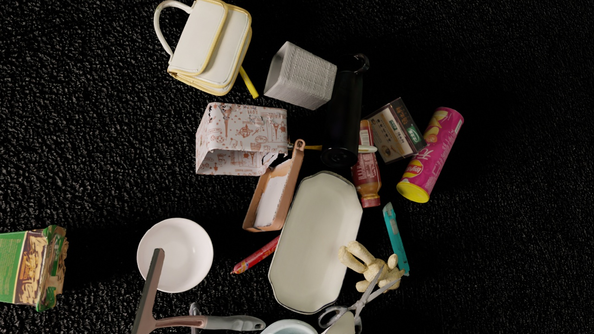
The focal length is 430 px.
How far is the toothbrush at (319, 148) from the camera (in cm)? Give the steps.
Opposite edges: (287, 147), (377, 149)
Actual size parallel to the image plane ≈ 17.7 cm
Size in pixels = √((377 - 287)² + (149 - 147)²) = 90 px
Depth = focal length × actual size / size in pixels = 430 × 17.7 / 90 = 84.6 cm
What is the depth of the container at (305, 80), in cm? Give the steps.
Opposite edges: (269, 66), (333, 86)
Actual size parallel to the image plane ≈ 13.1 cm
Size in pixels = √((333 - 269)² + (86 - 66)²) = 67 px
Depth = focal length × actual size / size in pixels = 430 × 13.1 / 67 = 84.1 cm
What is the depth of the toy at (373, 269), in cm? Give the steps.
Opposite edges: (354, 240), (380, 287)
Actual size parallel to the image plane ≈ 10.3 cm
Size in pixels = √((380 - 354)² + (287 - 240)²) = 54 px
Depth = focal length × actual size / size in pixels = 430 × 10.3 / 54 = 82.0 cm
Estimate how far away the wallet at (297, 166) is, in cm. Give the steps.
Opposite edges: (299, 138), (291, 202)
Actual size parallel to the image plane ≈ 11.7 cm
Size in pixels = √((299 - 291)² + (202 - 138)²) = 64 px
Depth = focal length × actual size / size in pixels = 430 × 11.7 / 64 = 78.6 cm
